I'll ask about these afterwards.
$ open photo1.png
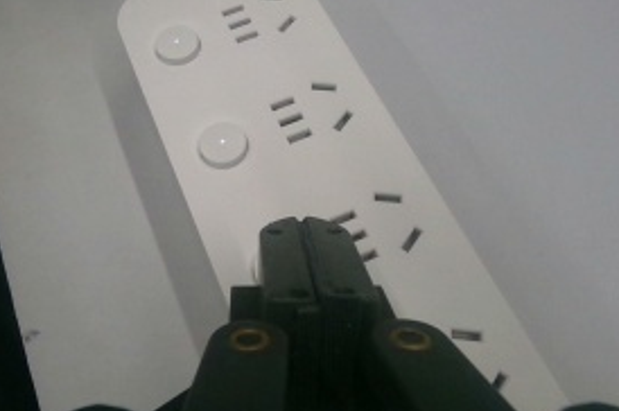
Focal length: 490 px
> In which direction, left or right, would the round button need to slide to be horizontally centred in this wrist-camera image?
right
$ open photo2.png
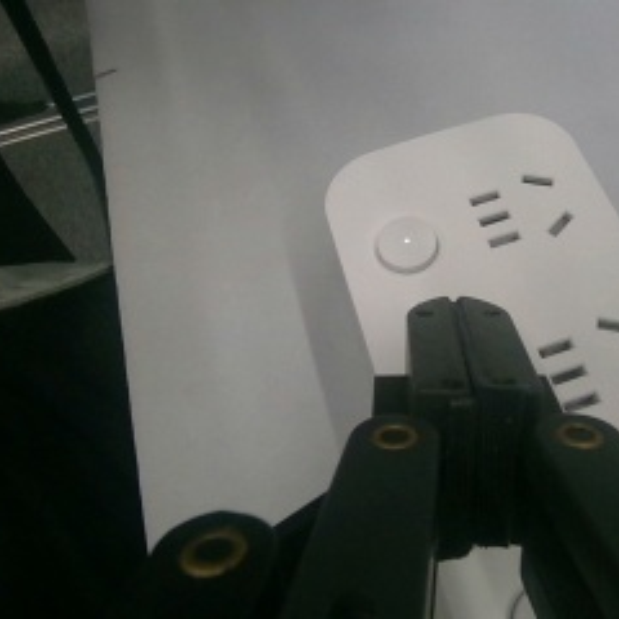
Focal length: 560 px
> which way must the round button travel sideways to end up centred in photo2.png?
left
